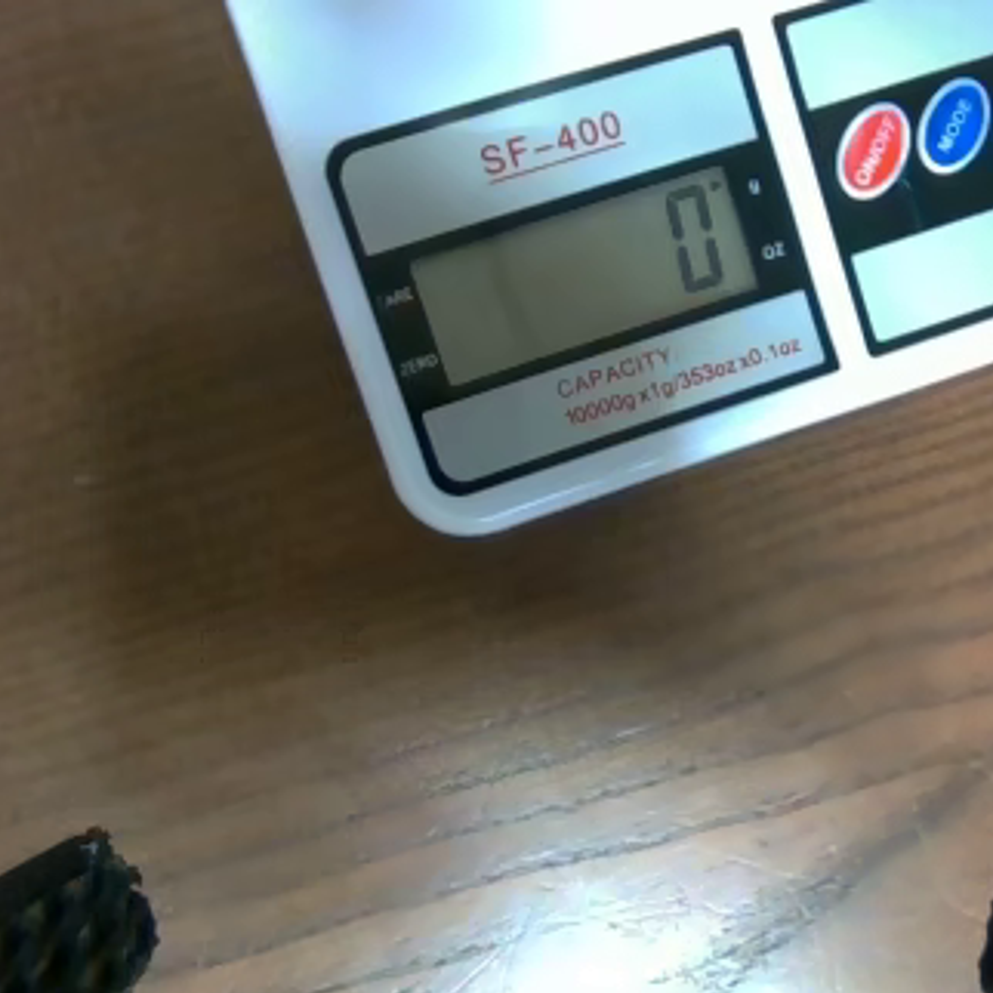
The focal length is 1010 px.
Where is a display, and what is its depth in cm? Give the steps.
Pixel: (633, 260)
Opposite edges: (432, 325), (737, 226)
Apparent span = √((737 - 432)² + (325 - 226)²) = 321 px
Actual span ≈ 5.0 cm
Distance = focal length × actual span / apparent span = 1010 × 5.0 / 321 = 15.7 cm
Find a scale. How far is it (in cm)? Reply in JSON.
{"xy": [695, 217], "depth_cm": 15.7}
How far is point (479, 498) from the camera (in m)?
0.156
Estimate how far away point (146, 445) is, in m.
0.164
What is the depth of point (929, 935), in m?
0.175
